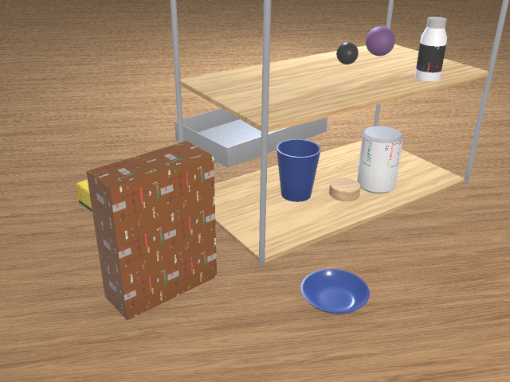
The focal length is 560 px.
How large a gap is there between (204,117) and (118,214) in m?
0.670

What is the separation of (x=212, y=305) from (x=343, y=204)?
1.147ft

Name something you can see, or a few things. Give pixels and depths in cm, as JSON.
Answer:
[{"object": "can", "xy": [379, 159], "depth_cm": 100.9}, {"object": "bowl", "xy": [335, 291], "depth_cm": 79.7}]

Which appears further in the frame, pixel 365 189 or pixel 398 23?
pixel 398 23

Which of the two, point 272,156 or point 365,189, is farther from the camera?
point 272,156

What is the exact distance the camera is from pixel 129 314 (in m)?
0.742

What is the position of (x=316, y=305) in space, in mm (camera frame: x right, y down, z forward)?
(83, 154, 745)

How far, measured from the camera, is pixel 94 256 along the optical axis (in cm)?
87.2

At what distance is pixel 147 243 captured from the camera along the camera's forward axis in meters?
0.715

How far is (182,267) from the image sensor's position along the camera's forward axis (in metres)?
0.774

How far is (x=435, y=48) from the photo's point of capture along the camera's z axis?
0.916 metres

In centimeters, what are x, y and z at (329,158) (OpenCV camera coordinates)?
(15.8, -6.8, 117.9)

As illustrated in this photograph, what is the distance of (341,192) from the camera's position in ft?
3.317

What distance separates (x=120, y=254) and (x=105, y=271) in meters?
0.073

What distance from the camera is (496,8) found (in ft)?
8.968

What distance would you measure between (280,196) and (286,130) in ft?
0.816

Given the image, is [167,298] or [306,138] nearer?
[167,298]

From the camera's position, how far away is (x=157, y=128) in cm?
133.3
